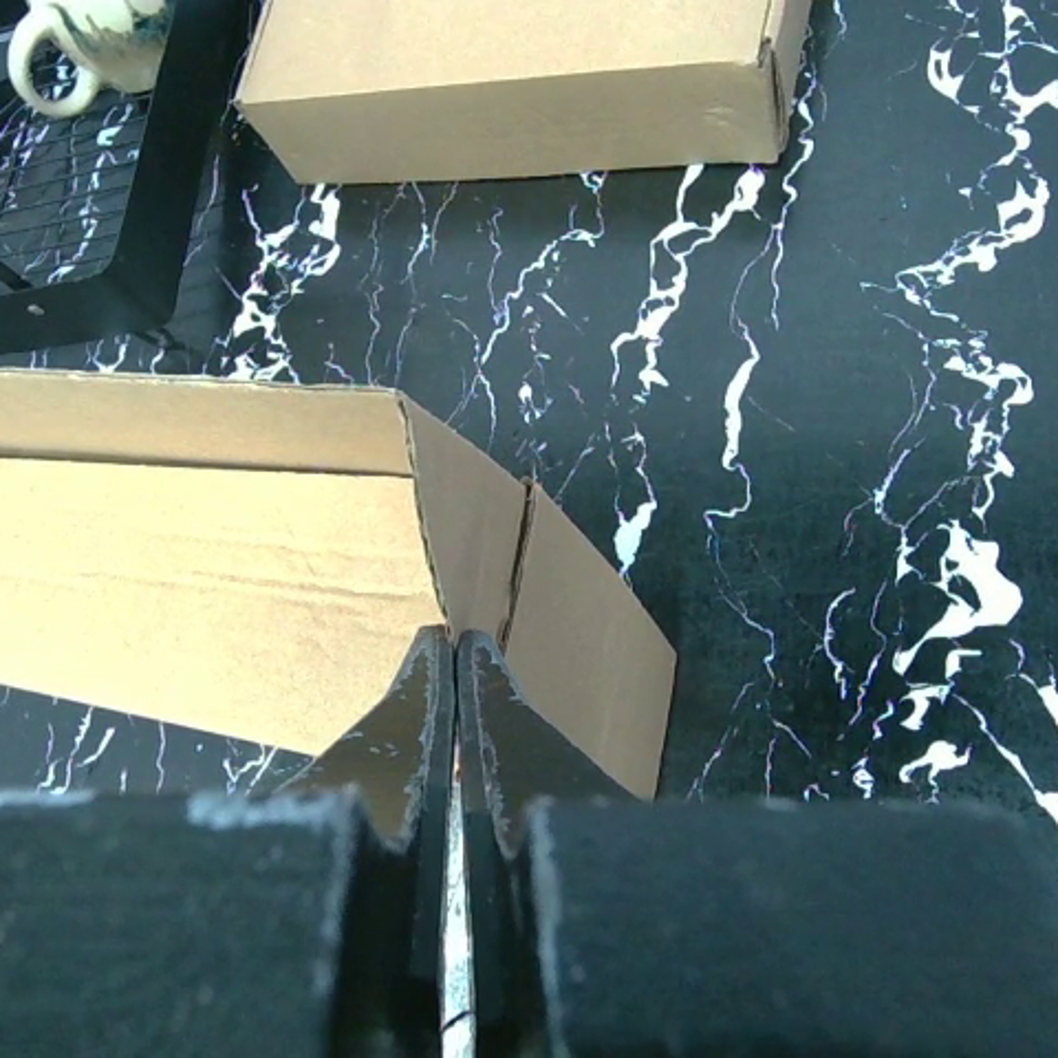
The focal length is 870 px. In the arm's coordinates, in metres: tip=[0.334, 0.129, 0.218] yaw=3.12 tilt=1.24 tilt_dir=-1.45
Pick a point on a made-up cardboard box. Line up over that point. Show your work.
Made-up cardboard box: pixel (214, 556)
Spot straight below the gripper: (660, 747)
Error right in the picture ≈ -0.074 m
Error up in the picture ≈ 0.034 m
Picture right, in the arm's axes = (cos(yaw), sin(yaw)) = (cos(3.12), sin(3.12)) = (-1.000, 0.022)
Picture up, in the arm's axes = (-sin(yaw), cos(yaw)) = (-0.022, -1.000)
Move = error right × picture right + error up × picture up = -0.074 × (-1.000, 0.022) + 0.034 × (-0.022, -1.000) = (0.073, -0.036) m
Target = tip + move = (0.334, 0.129) + (0.073, -0.036) = (0.407, 0.093) m
Distance to move = √(0.073² + (-0.036)²) = 0.081 m
Lined up before the move (within 0.02 m)? 0.081 ≥ 0.02, so no
